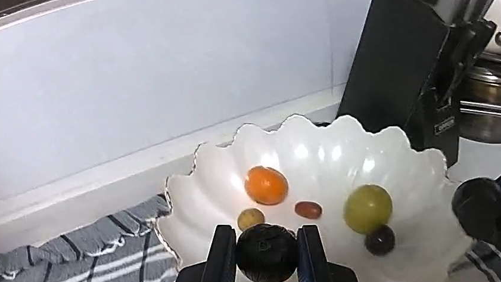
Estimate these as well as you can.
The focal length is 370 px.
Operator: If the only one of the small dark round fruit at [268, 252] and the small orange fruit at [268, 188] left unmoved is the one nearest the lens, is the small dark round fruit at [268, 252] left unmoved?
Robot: yes
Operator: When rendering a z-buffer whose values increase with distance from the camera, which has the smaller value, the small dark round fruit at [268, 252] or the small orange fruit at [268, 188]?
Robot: the small dark round fruit
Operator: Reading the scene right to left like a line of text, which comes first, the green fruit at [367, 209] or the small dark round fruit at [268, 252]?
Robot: the green fruit
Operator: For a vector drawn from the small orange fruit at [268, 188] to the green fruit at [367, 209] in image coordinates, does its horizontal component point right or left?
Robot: right
